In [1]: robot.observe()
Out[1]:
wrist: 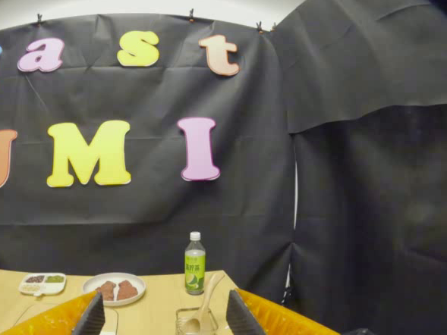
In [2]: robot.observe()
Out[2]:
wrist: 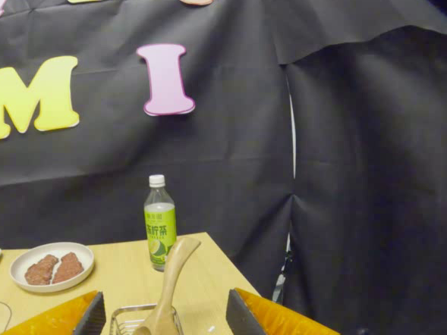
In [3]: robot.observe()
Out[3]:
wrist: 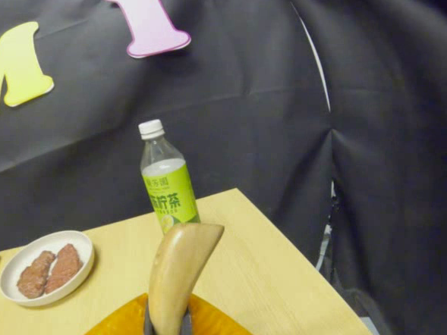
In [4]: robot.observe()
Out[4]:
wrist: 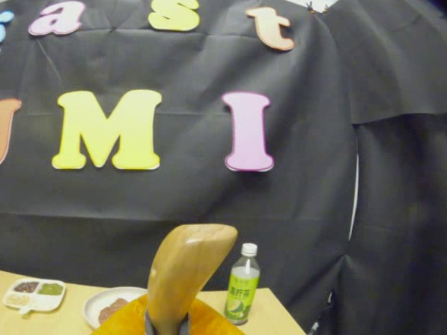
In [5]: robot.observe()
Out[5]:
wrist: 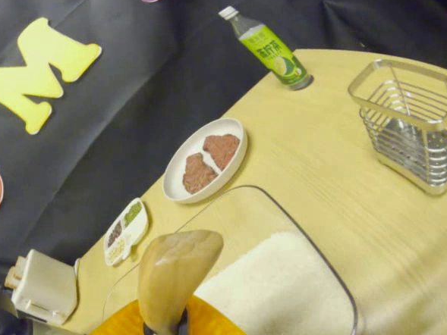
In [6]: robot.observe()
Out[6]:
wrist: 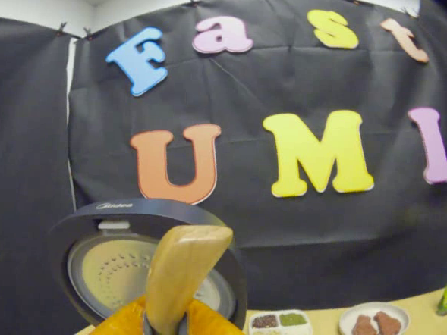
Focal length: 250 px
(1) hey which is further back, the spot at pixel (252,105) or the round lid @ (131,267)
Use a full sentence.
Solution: Given the spot at pixel (252,105) and the round lid @ (131,267), the farther one from the lens is the spot at pixel (252,105).
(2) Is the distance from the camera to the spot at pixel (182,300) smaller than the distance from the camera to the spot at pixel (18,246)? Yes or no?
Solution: yes
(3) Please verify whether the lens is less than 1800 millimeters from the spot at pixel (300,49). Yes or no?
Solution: yes
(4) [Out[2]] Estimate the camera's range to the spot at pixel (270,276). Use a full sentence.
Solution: Along the camera's viewing axis, the spot at pixel (270,276) is 981 millimeters out.
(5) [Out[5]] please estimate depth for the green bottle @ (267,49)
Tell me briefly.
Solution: The depth of the green bottle @ (267,49) is 376 millimeters.
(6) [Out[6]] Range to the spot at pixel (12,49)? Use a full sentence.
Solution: The camera depth at the spot at pixel (12,49) is 552 millimeters.
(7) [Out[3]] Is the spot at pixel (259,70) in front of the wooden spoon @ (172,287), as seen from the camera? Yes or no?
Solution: no
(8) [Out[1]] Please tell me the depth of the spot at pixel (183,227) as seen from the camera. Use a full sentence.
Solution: The spot at pixel (183,227) is at a depth of 979 millimeters.
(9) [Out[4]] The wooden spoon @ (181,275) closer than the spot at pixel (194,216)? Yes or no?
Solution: yes
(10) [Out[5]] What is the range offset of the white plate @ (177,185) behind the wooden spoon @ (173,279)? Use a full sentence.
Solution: The depth offset of the white plate @ (177,185) relative to the wooden spoon @ (173,279) is 411 millimeters.
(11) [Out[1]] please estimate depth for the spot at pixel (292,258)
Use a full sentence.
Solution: The spot at pixel (292,258) appears at a camera distance of 1113 millimeters.
